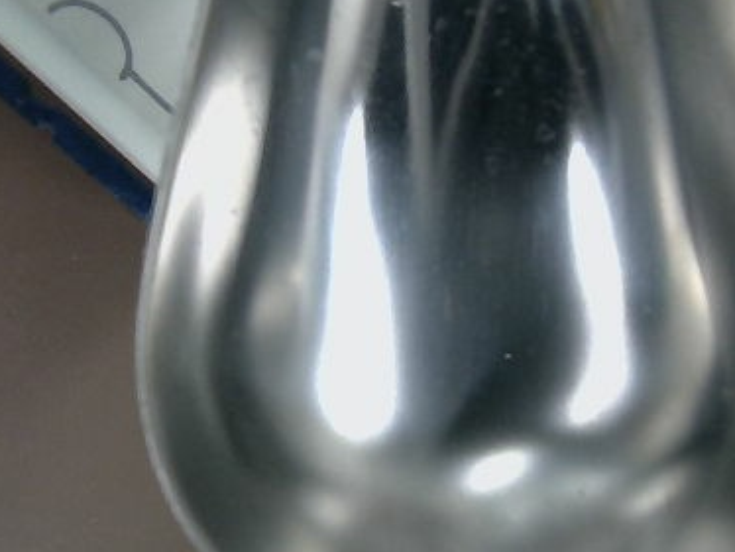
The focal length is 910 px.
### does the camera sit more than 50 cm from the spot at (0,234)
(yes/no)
No

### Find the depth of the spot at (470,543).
Maybe 13.3 cm.

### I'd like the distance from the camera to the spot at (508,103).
I'd say 15.5 cm.

